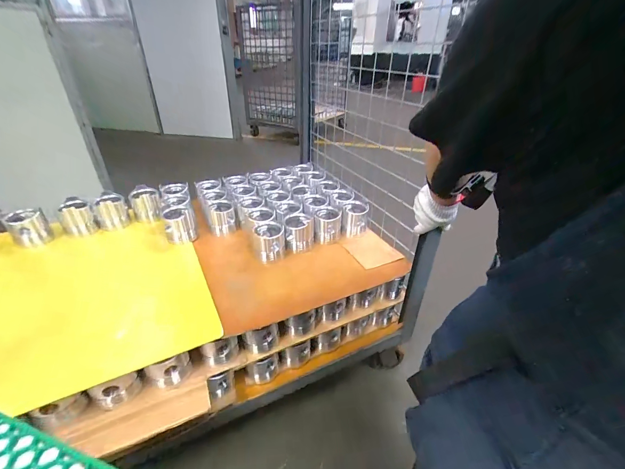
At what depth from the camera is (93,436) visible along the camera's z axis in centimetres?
50.6

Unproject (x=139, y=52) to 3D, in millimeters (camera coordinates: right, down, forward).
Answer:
(-1313, -1381, 2269)

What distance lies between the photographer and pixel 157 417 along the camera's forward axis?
53.8cm

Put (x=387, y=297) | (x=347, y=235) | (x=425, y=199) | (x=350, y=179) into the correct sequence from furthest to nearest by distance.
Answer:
(x=350, y=179) > (x=347, y=235) > (x=387, y=297) > (x=425, y=199)

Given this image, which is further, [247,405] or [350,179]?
[350,179]

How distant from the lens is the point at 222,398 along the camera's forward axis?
66.4cm

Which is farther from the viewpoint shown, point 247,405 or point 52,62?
point 52,62

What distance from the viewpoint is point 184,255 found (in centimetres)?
91.6

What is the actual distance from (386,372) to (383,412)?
116mm

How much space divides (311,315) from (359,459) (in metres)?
0.380

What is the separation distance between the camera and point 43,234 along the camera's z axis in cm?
82.3

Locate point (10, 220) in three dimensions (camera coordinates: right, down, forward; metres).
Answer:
(-0.782, -0.035, 0.774)

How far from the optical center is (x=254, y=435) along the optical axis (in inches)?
28.68

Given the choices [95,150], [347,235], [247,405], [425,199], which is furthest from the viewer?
[95,150]

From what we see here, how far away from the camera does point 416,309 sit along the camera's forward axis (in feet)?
2.699

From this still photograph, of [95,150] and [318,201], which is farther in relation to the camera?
[95,150]

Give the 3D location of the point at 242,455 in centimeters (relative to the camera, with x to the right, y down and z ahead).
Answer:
(-16.4, 51.6, 69.8)

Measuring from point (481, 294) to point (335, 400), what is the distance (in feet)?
1.890

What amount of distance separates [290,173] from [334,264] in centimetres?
47.7

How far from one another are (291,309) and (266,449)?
1.209 feet

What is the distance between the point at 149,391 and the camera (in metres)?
0.588

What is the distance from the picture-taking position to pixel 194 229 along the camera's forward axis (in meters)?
0.855

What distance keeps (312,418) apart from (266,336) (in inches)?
11.87
